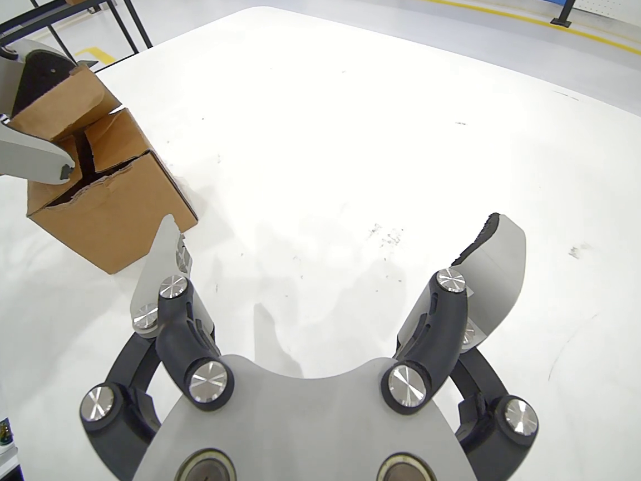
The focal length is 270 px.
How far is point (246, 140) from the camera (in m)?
0.303
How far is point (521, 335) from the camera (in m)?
0.157
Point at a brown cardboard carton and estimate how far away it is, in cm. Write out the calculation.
Location: (118, 195)
Endpoints: (37, 100), (139, 257)
Size in pixels = sqrt((139 - 37)**2 + (257 - 100)**2) = 187 px
True size ~ 12.6 cm
Depth = focal length * true size / size in pixels = 270 * 12.6 / 187 = 18.2 cm
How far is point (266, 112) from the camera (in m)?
0.331
